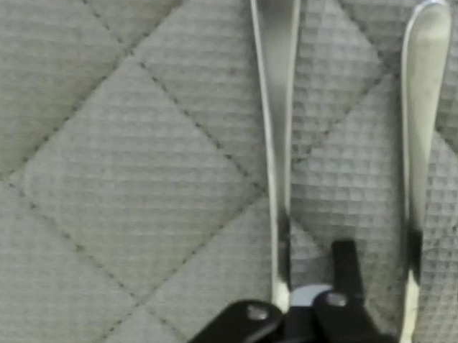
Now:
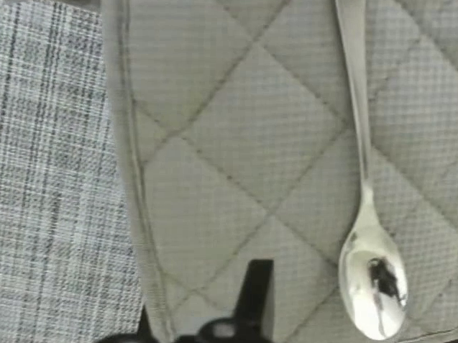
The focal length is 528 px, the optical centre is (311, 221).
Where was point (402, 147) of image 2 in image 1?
[342, 232]
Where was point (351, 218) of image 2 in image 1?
hidden
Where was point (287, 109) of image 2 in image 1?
[169, 161]
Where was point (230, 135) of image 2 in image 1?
[81, 189]
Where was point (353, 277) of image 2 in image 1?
out of view
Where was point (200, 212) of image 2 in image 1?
[33, 292]
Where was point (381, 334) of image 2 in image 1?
out of view
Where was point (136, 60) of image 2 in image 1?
out of view
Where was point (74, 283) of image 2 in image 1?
out of view
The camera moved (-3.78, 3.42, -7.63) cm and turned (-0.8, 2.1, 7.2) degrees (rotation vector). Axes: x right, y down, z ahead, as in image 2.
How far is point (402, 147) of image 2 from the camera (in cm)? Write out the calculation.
In image 1: (342, 232)
Lens distortion: small
With the camera's turn undone = (342, 232) rotated by (0.8, -2.1, -7.2) degrees = (323, 222)
Parallax in x = 323 - 402 = -79 px
Pixels from centre = 323 - 311 = 12 px
Depth = (focal length · move right - pixels from centre · move ahead) / parallax = (528 · (-3.78) - 12 · (-7.63)) / (-79) = (-1995.84 - (-91.56)) / (-79) = -1904.28 / (-79) = 24.1 cm
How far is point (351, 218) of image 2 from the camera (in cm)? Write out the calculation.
In image 1: hidden, so can't triangulate
Depth by eye ≈ 24.8 cm
